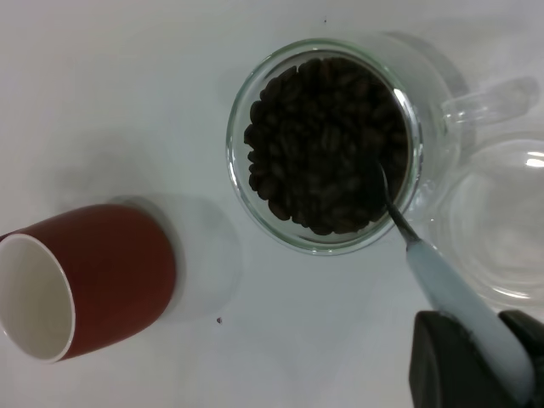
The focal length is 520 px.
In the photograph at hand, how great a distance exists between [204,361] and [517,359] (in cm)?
28.5

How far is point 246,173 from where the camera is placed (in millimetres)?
241

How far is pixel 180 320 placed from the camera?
1.229ft

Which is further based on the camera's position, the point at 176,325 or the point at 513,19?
the point at 176,325

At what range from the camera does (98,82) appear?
37.5 centimetres

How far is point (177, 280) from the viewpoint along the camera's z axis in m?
0.370

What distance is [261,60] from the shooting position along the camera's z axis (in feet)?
1.014

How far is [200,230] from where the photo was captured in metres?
0.352

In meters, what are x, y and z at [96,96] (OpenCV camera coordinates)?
(-0.125, -0.082, 0.378)

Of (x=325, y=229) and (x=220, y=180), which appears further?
(x=220, y=180)

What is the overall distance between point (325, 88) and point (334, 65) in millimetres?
10

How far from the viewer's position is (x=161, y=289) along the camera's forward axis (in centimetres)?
34.9

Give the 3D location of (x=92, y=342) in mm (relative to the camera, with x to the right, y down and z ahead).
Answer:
(-105, 80, 311)

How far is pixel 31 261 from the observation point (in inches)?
12.76

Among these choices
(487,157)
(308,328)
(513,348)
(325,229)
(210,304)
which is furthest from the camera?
(210,304)

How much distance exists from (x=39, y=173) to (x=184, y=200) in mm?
147

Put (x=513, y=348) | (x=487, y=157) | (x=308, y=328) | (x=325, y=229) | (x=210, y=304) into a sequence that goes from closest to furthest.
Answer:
(x=513, y=348) → (x=325, y=229) → (x=487, y=157) → (x=308, y=328) → (x=210, y=304)

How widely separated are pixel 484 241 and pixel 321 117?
4.39 inches

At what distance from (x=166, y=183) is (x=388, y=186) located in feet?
0.612

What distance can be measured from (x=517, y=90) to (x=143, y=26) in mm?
235

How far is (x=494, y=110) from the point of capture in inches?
9.95

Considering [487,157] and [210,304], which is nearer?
[487,157]

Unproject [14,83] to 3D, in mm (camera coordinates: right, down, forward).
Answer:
(-204, -101, 420)
